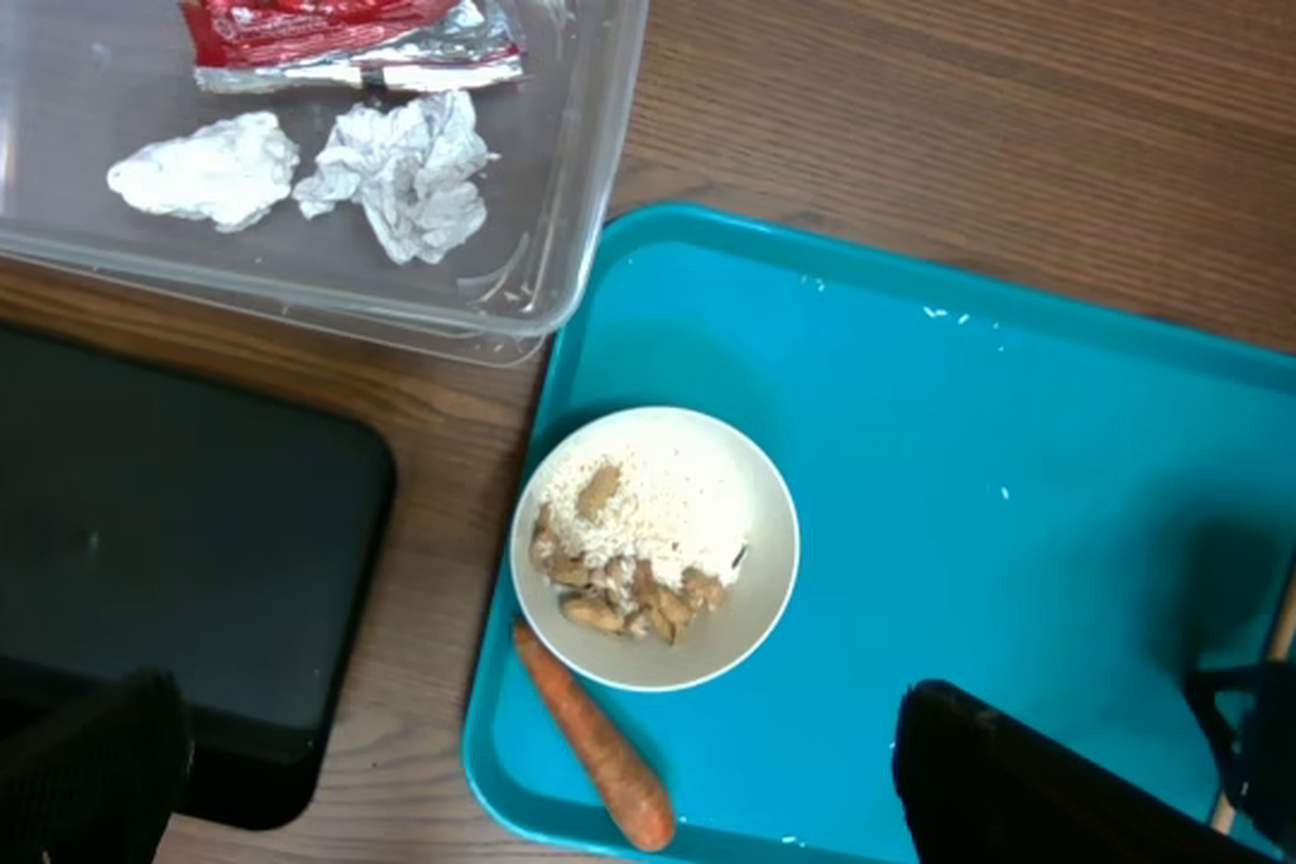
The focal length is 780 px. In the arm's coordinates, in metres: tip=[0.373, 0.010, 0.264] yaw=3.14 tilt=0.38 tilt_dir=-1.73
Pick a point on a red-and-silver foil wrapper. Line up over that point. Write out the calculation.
Red-and-silver foil wrapper: at (416, 46)
Where the gripper would land: (505, 460)
Error right in the picture ≈ -0.036 m
Error up in the picture ≈ 0.167 m
Picture right, in the arm's axes = (cos(yaw), sin(yaw)) = (cos(3.14), sin(3.14)) = (-1.000, 0.002)
Picture up, in the arm's axes = (-sin(yaw), cos(yaw)) = (-0.002, -1.000)
Move = error right × picture right + error up × picture up = -0.036 × (-1.000, 0.002) + 0.167 × (-0.002, -1.000) = (0.036, -0.167) m
New position = tip + move = (0.373, 0.010) + (0.036, -0.167) = (0.409, -0.157) m
Length of the move = √(0.036² + (-0.167)²) = 0.171 m
Lined up to begin with (within 0.02 m)? 0.171 ≥ 0.02, so no
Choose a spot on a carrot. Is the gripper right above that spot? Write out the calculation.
Carrot: at (630, 788)
Where the gripper would land: (505, 460)
Error right in the picture ≈ 0.056 m
Error up in the picture ≈ -0.146 m
Picture right, in the arm's axes = (cos(yaw), sin(yaw)) = (cos(3.14), sin(3.14)) = (-1.000, 0.002)
Picture up, in the arm's axes = (-sin(yaw), cos(yaw)) = (-0.002, -1.000)
Move = error right × picture right + error up × picture up = 0.056 × (-1.000, 0.002) + (-0.146) × (-0.002, -1.000) = (-0.056, 0.146) m
New position = tip + move = (0.373, 0.010) + (-0.056, 0.146) = (0.317, 0.156) m
Length of the move = √((-0.056)² + 0.146²) = 0.156 m
Lined up (within 0.02 m)? 0.156 ≥ 0.02, so no
